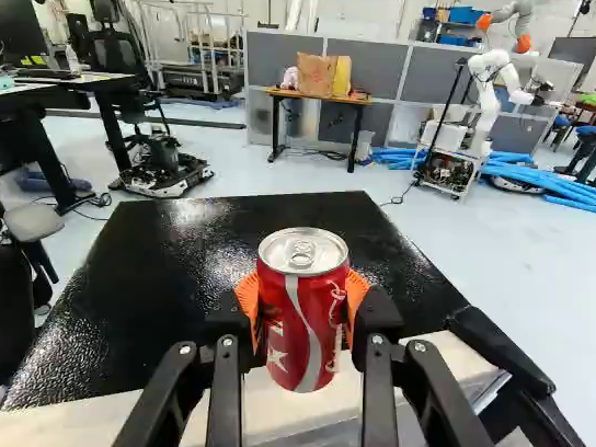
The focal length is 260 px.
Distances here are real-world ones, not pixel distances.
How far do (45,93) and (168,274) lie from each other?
1.934m

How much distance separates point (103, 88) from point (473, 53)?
124.20 inches

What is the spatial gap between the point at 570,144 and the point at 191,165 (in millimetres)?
6716

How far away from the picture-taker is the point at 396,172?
2.976 metres

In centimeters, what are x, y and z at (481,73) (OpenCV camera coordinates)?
(144.4, -117.6, 204.8)

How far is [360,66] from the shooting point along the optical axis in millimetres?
2740

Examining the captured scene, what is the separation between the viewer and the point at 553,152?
4.121m

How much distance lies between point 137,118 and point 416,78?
2884 millimetres

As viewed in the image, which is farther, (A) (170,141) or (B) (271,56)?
(B) (271,56)

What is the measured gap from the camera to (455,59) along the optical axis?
8.516 feet

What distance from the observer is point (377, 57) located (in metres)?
2.677

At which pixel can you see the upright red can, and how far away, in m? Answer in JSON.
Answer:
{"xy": [304, 327], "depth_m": 0.160}

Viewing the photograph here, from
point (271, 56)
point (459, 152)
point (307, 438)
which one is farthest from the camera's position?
point (271, 56)

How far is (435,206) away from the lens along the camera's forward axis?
2.327 m

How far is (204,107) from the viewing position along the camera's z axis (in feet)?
16.605

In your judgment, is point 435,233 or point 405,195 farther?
point 405,195

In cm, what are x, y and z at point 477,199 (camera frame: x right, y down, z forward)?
(173.5, -22.6, 249.8)

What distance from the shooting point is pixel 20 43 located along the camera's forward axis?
1.546 metres
